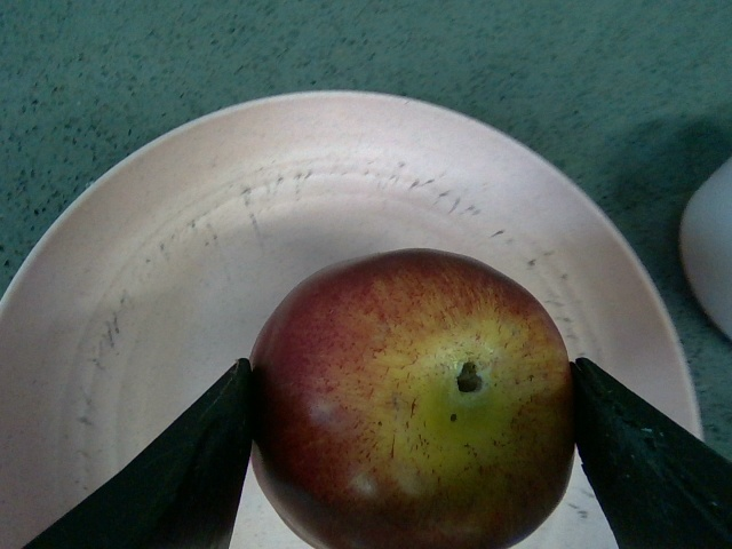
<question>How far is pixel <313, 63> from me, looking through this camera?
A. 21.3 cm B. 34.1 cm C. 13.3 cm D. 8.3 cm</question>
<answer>A</answer>
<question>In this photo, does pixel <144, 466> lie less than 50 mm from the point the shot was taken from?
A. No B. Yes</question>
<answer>A</answer>
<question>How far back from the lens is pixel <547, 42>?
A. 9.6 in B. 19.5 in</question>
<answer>A</answer>
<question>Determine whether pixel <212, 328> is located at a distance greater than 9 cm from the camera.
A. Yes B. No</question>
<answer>A</answer>
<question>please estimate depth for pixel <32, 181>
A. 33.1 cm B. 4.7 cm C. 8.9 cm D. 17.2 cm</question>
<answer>D</answer>
